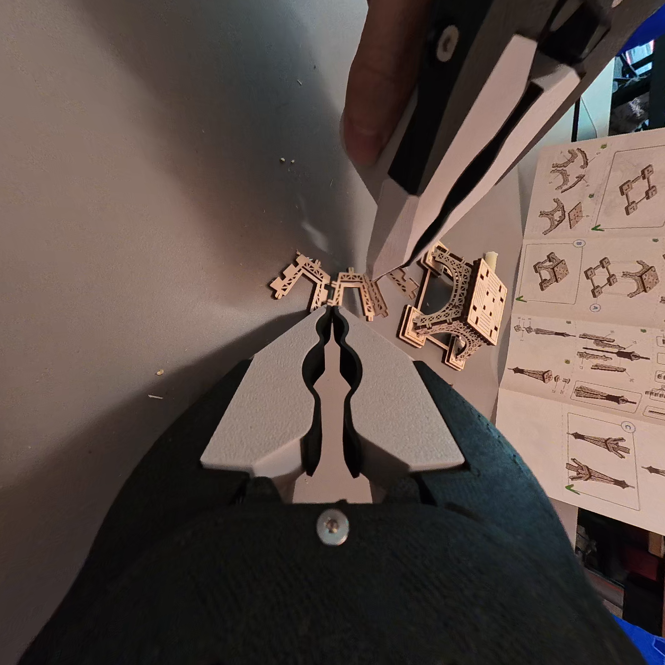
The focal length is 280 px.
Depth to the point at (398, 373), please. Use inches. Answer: 3.5 inches.
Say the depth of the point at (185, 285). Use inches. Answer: 4.7 inches.
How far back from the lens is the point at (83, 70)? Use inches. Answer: 3.9 inches.
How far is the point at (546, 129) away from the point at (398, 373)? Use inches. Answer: 4.6 inches.
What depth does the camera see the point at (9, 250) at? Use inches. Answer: 3.5 inches.
